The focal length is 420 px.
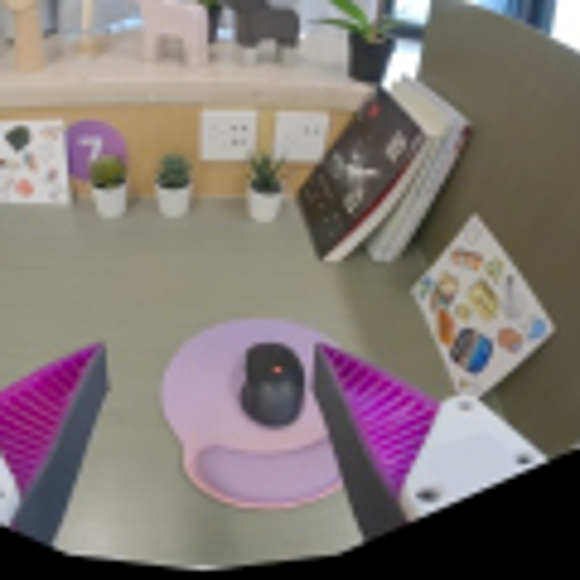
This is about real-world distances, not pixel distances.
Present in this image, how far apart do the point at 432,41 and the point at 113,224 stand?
59.0cm

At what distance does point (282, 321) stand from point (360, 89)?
1.299 feet

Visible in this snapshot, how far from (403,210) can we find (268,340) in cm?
27.3

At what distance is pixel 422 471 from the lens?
89 millimetres

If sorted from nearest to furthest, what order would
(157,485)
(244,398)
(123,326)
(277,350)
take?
1. (157,485)
2. (244,398)
3. (277,350)
4. (123,326)

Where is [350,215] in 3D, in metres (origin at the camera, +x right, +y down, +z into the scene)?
(0.090, -0.106, 0.613)

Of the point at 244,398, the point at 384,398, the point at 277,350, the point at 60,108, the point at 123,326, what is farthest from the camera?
the point at 60,108

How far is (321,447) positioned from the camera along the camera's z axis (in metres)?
0.424

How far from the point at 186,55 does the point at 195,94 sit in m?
0.133

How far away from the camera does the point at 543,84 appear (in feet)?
1.224

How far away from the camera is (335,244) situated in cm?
62.5

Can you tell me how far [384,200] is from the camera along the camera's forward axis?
0.574 metres

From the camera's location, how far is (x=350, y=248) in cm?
63.1

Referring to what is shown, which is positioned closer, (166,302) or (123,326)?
(123,326)

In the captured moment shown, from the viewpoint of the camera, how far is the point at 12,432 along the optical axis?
91 mm

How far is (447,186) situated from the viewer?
1.965 feet

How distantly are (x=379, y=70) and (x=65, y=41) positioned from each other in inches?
25.18

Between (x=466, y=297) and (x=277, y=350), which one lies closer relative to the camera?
(x=277, y=350)

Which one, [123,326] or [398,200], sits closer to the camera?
[123,326]

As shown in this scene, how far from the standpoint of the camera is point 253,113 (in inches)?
24.35

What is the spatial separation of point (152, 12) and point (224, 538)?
0.729 meters

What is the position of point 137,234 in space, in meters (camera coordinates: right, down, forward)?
(-0.234, -0.082, 0.622)

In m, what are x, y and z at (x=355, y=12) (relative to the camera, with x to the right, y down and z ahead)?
(0.130, -0.445, 0.588)
